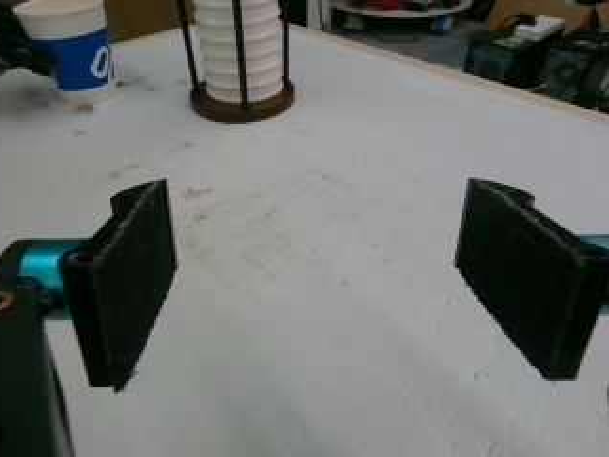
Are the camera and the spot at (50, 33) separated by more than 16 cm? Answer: Yes
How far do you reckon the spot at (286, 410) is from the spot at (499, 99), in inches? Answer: Just about 14.8 in.
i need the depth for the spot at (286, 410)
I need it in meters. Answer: Depth: 0.180 m.
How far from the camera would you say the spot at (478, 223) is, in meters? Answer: I'd say 0.104 m.
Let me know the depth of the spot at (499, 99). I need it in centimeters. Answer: 42.1 cm, roughly.
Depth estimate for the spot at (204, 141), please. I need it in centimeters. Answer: It's roughly 36.2 cm from the lens.
